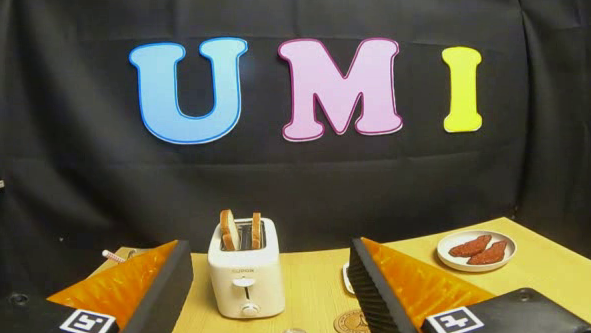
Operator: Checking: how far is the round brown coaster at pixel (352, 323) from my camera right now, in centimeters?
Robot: 51.6 cm.
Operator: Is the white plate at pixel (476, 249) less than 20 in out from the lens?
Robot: Nope.
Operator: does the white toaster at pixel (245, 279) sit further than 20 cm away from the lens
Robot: Yep.
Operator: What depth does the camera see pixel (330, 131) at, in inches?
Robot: 33.2 in.
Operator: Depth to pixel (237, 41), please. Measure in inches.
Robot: 29.8 in.
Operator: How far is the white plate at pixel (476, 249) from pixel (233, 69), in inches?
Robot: 31.1 in.
